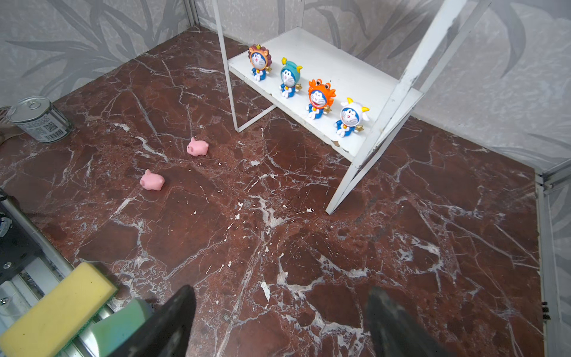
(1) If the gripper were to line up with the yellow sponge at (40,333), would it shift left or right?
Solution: Left
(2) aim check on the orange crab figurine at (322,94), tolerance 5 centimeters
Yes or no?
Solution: No
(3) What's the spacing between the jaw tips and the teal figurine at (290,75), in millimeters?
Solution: About 277 millimeters
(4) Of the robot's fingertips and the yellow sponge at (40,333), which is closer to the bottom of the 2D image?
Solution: The yellow sponge at (40,333)
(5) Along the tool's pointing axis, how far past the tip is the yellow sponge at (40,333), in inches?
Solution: About 3.8 inches
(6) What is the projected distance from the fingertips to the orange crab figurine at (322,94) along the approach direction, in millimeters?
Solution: About 226 millimeters
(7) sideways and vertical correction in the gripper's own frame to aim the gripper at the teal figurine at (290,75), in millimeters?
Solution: Right: 21 millimeters, up: 83 millimeters
